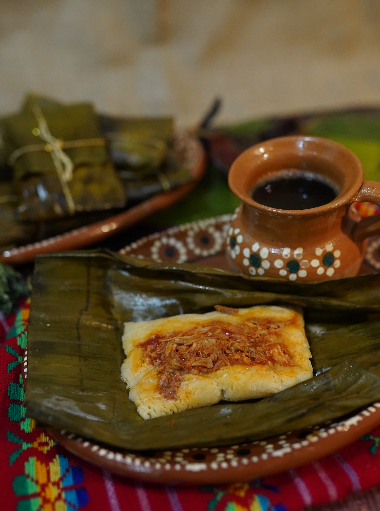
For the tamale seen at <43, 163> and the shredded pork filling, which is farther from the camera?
The tamale.

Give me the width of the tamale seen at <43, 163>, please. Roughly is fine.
105 millimeters.

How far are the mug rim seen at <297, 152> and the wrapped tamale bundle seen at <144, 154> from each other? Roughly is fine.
172 millimeters.

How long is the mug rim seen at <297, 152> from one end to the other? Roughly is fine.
88 millimeters.

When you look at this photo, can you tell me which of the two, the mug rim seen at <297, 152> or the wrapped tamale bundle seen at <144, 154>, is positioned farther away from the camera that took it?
The wrapped tamale bundle.

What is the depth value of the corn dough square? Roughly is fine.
431 millimeters.

